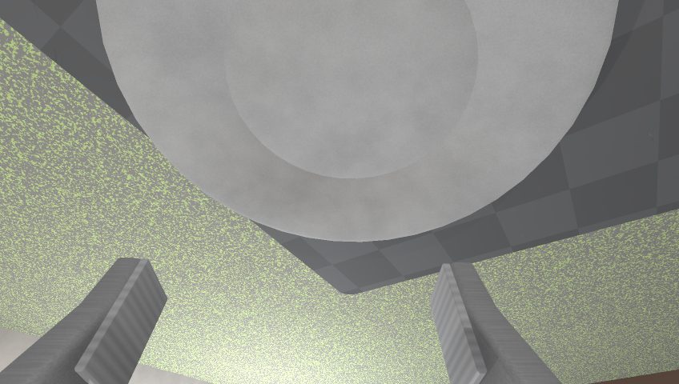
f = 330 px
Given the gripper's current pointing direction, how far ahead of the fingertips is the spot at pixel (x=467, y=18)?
11.4 cm or so.

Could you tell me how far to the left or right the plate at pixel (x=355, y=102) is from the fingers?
Best guess: 2.4 cm right.

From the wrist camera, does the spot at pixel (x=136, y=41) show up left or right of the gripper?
That's left.

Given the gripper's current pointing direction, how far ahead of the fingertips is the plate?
12.3 cm.

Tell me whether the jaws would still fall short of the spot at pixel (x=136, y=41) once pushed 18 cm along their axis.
No.

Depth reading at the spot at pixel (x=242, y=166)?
22.9 cm.

